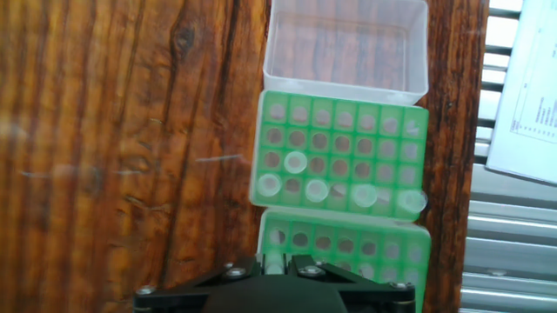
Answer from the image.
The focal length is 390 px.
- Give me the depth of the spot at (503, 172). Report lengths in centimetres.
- 42.6 centimetres.
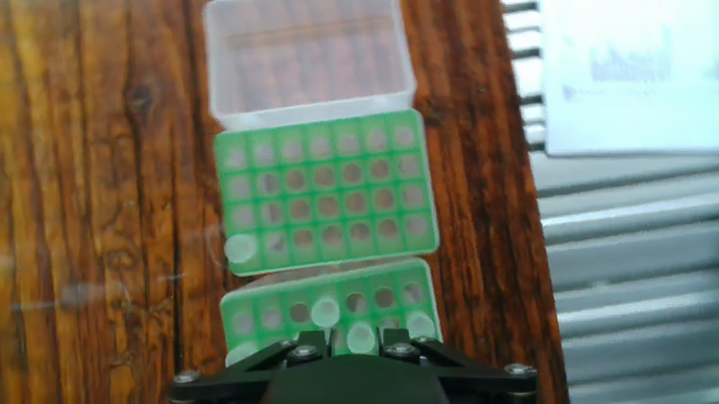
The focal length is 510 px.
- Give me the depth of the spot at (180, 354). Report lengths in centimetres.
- 42.5 centimetres.
